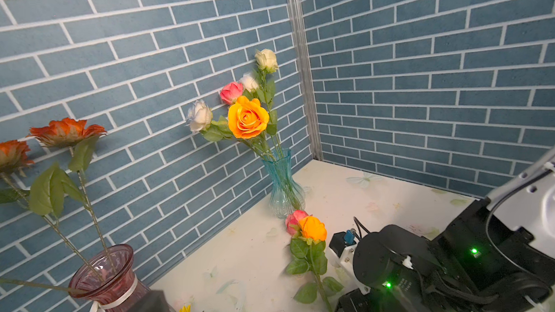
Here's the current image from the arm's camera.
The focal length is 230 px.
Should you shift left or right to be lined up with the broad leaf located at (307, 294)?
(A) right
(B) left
(A)
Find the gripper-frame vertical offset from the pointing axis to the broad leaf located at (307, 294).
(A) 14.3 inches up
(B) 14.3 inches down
(B)
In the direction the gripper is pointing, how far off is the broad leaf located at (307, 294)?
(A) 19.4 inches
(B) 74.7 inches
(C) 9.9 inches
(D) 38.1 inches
(C)
